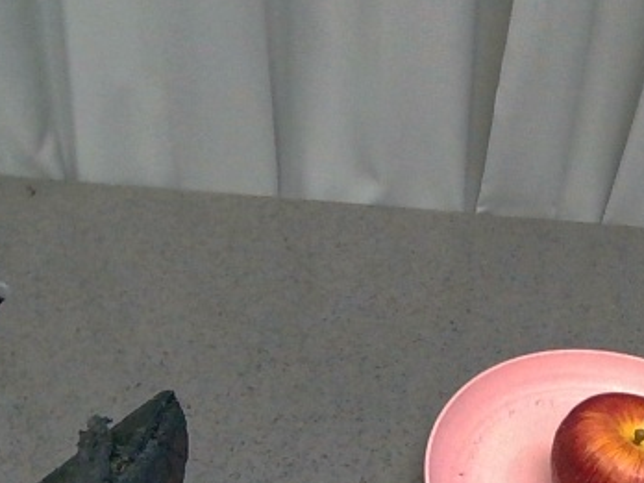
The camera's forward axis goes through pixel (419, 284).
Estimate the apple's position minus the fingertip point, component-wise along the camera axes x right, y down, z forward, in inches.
(3.8, 2.7, 10.6)
